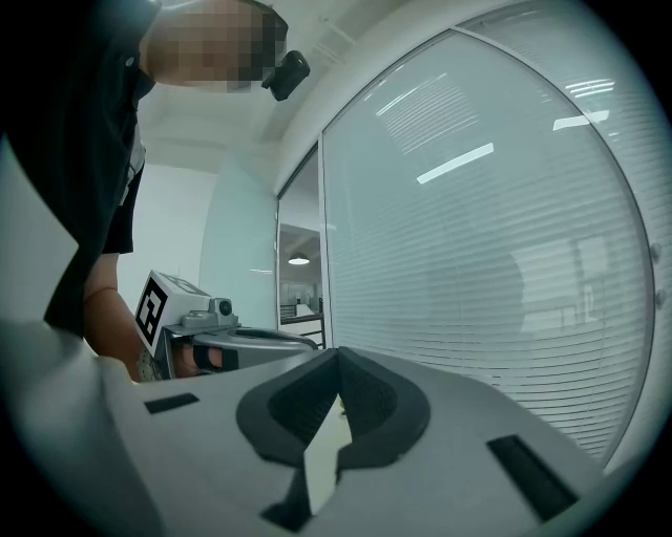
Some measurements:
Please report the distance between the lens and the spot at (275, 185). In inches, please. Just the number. 66.4
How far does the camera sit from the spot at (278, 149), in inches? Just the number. 75.6
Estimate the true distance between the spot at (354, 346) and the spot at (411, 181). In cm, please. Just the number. 66.1
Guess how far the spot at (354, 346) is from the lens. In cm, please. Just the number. 61.4
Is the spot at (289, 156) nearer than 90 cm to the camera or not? No
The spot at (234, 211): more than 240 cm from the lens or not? No
